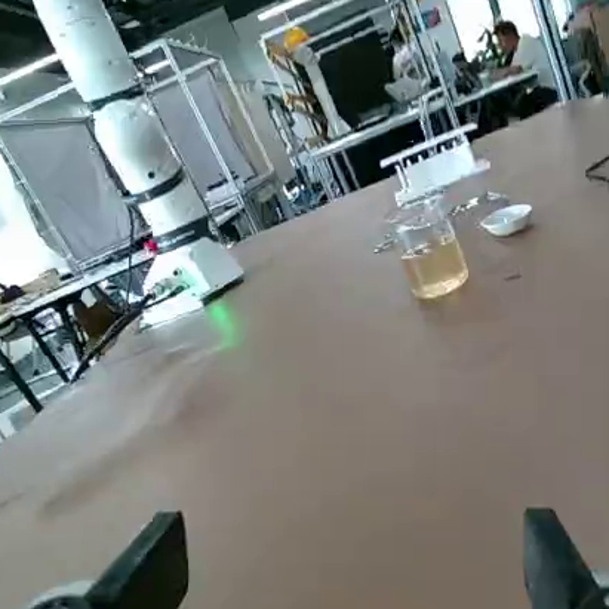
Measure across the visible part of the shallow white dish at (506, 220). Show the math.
Physical size ≈ 6.1 cm
Edge pixels: (485, 228), (531, 213)
Size in the image = √((531 − 485)² + (228 − 213)²) = 48 px
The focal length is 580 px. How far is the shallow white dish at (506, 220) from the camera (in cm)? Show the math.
Distance = focal length × physical size ÷ size in the image = 580 × 6.1 ÷ 48 = 73.7 cm
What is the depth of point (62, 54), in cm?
104.2
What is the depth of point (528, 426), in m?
0.374
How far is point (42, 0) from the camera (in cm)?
102.4
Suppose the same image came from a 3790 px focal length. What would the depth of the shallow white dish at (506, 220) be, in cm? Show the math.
Distance = focal length × physical size ÷ size in the image = 3790 × 6.1 ÷ 48 = 481.6 cm
